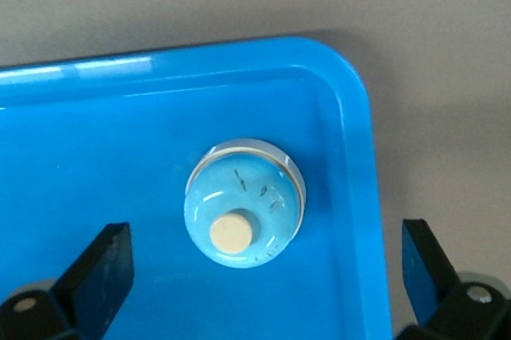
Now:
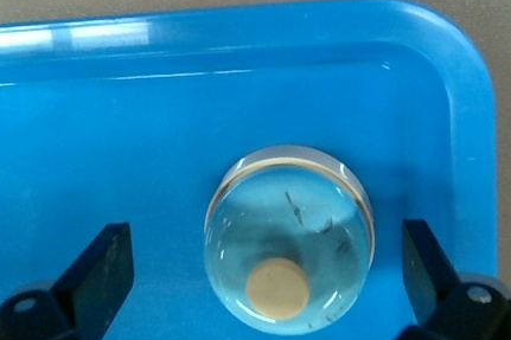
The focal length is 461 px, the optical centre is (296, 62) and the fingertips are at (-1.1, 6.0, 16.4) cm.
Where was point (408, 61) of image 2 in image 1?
[315, 78]
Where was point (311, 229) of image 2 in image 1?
[252, 193]
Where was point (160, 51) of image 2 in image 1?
[148, 78]
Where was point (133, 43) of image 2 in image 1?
[127, 73]
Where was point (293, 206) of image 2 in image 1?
[240, 179]
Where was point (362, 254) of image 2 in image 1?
[291, 209]
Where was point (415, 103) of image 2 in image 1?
[324, 106]
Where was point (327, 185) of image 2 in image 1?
[264, 164]
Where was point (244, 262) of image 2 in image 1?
[209, 217]
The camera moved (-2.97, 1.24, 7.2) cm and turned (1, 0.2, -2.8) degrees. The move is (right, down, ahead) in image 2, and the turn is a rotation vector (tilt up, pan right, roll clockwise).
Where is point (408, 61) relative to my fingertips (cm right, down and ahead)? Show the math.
Same point in image 1: (315, 78)
Lens distortion: small
Without the rotation = (315, 78) rotated by (-1, -0.2, 2.8) degrees = (312, 87)
Shift in x = 312 - 408 = -96 px
Pixels from centre = 312 - 296 = 16 px
Depth = (focal length × move right - pixels from centre × move ahead) / shift = (461 × (-2.97) - 16 × 7.2) / (-96) = (-1369.17 - 115.2) / (-96) = -1484.37 / (-96) = 15.5 cm
Right of the camera = (x - centre x) × depth / focal length = (408 - 296) × 15.5 / 461 = 3.8 cm
Down from the camera = (y - centre y) × depth / focal length = (61 - 62) × 15.5 / 461 = 0.0 cm
From the fingertips = (right, down, depth) - fingertips = (3.8, 0.0, 15.5) - (-1.1, 6.0, 16.4) = (4.9, -6.0, -0.9) cm
Between the fingers? no
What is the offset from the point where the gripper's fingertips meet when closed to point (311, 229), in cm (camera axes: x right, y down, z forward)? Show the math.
Same point in image 1: (252, 193)
Lens distortion: small
Without the rotation = (252, 193) rotated by (-1, -0.2, 2.8) degrees = (244, 199)
Shift in x = 244 - 311 = -67 px
Pixels from centre = 244 - 296 = -52 px
Depth = (focal length × move right - pixels from centre × move ahead) / shift = (461 × (-2.97) - (-52) × 7.2) / (-67) = (-1369.17 - (-374.4)) / (-67) = -994.77 / (-67) = 14.8 cm
Right of the camera = (x - centre x) × depth / focal length = (311 - 296) × 14.8 / 461 = 0.5 cm
Down from the camera = (y - centre y) × depth / focal length = (229 - 62) × 14.8 / 461 = 5.4 cm
From the fingertips = (right, down, depth) - fingertips = (0.5, 5.4, 14.8) - (-1.1, 6.0, 16.4) = (1.6, -0.6, -1.6) cm
Between the fingers? yes
